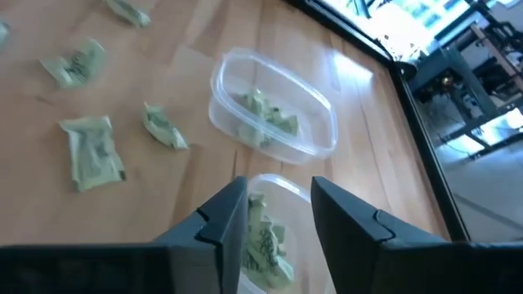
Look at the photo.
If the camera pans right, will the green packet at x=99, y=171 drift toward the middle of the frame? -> no
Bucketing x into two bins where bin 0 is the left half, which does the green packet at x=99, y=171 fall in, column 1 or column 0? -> column 0
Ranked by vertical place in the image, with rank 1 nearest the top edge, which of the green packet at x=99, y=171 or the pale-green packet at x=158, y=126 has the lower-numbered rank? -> the pale-green packet
